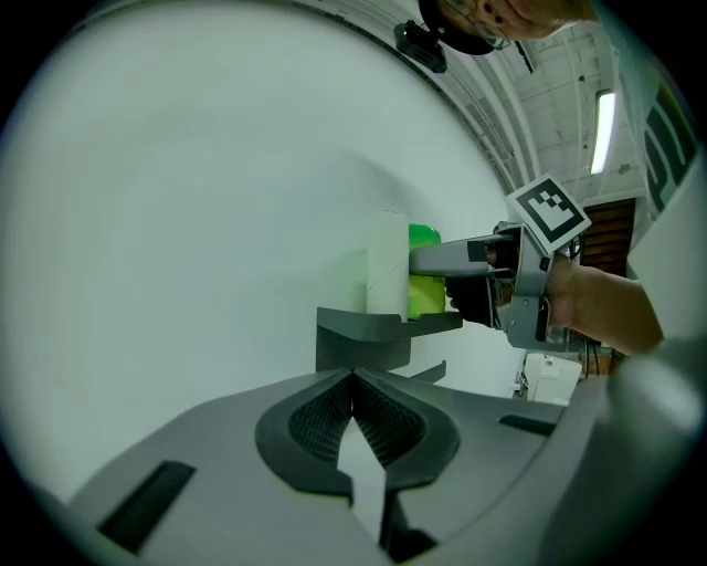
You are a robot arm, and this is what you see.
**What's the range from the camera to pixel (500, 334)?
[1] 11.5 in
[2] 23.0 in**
[2]

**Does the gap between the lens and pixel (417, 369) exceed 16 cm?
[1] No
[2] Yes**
[2]

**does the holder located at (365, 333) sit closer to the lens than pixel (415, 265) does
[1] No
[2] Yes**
[2]

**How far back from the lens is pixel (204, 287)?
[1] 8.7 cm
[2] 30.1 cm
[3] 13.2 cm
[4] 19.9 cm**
[3]

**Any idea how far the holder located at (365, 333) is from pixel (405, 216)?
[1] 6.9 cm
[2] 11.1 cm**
[2]

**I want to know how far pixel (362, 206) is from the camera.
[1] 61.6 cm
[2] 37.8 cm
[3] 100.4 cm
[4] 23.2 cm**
[4]

